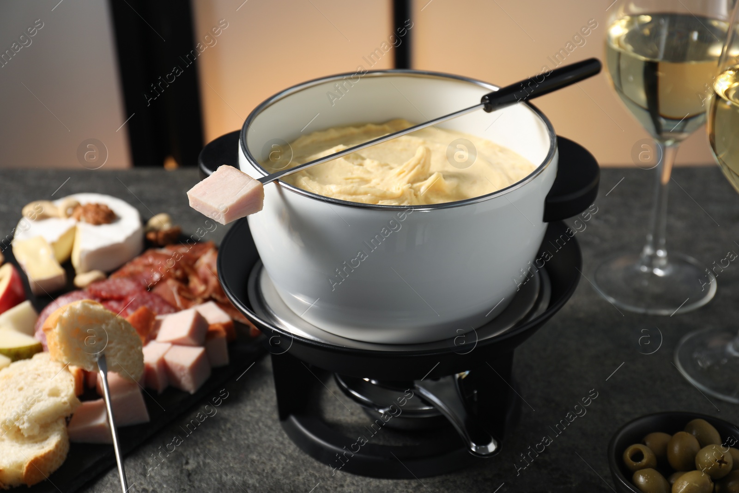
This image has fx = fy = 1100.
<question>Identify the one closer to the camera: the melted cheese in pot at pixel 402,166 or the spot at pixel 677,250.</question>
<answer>the melted cheese in pot at pixel 402,166</answer>
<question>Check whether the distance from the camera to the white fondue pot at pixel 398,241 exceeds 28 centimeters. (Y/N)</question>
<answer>Y</answer>
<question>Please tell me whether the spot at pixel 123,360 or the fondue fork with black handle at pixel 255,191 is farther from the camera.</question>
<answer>the spot at pixel 123,360</answer>
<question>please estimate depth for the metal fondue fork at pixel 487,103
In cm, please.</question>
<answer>63.8 centimeters</answer>
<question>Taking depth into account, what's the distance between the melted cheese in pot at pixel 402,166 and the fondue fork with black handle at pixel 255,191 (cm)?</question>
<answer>9.9 centimeters</answer>
